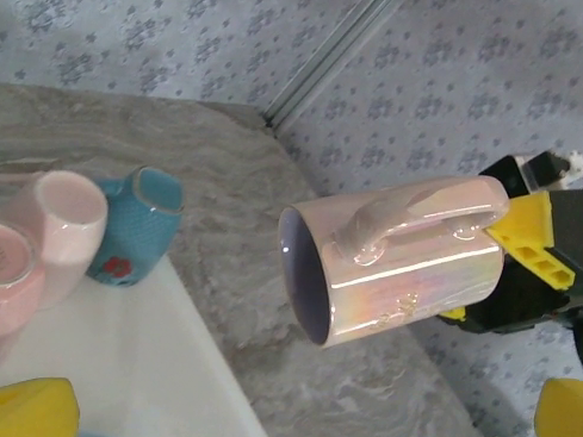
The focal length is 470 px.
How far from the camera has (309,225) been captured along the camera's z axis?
247mm

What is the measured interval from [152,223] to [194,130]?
32.8 centimetres

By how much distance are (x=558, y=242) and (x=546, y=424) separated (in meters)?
0.19

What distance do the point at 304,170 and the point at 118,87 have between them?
15.94 inches

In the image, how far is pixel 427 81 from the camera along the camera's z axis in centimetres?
77.2

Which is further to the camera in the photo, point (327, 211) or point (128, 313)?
point (128, 313)

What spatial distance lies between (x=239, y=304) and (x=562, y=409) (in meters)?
0.48

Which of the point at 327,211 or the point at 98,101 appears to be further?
the point at 98,101

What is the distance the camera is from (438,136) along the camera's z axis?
77.5cm

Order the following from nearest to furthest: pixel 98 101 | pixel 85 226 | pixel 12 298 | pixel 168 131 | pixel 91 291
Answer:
pixel 12 298 < pixel 85 226 < pixel 91 291 < pixel 98 101 < pixel 168 131

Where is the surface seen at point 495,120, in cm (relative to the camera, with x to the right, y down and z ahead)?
(31.7, -15.2, 72.1)

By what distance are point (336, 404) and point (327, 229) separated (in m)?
0.38

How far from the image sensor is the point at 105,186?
41.2 cm

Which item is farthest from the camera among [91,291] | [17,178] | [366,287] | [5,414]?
[91,291]

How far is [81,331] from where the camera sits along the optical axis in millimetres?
402

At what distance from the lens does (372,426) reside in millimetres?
565

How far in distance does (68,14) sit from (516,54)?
0.60 m

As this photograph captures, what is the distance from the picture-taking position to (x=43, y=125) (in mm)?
516

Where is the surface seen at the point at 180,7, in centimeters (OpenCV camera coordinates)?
(-13.5, -25.7, 57.6)

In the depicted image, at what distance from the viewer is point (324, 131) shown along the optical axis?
89.2 cm

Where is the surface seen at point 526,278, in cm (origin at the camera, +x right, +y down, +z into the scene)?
(16.6, 4.2, 32.5)

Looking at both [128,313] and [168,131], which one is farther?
[168,131]

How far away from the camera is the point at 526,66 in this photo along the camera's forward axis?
27.12 inches
